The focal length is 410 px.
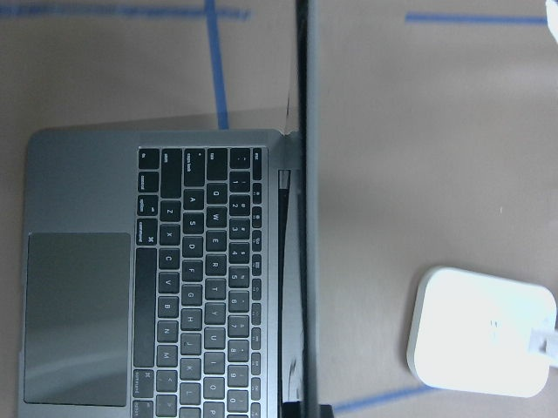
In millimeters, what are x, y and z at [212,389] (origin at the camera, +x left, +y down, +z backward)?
(53, 140, -318)

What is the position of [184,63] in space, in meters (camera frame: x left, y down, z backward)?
(0.087, -0.136, -0.372)

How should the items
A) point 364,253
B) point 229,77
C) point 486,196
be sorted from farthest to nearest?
1. point 486,196
2. point 364,253
3. point 229,77

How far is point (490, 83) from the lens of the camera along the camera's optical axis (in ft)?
1.503

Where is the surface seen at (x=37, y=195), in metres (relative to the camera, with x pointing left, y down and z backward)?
(0.199, -0.013, -0.332)

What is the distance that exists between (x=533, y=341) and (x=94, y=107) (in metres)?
0.495

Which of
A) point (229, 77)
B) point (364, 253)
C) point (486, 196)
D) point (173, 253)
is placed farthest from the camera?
point (486, 196)

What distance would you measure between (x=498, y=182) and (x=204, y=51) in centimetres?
34.6

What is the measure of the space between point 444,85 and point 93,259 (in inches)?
15.41

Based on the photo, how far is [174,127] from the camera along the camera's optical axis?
36.7cm

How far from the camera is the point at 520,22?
1.545 feet

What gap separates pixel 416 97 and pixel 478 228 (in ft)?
0.525

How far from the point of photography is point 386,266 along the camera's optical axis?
418 millimetres

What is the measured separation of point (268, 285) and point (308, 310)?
20.8 centimetres

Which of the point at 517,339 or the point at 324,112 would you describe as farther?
the point at 517,339

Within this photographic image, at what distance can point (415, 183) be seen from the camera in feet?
1.409

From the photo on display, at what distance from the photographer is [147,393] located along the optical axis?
12.61 inches

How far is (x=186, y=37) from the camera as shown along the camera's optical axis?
0.373 metres

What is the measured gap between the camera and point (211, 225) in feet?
1.096

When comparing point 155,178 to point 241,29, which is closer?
point 155,178

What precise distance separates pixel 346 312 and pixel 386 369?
0.247 feet

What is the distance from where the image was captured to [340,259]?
1.330 feet
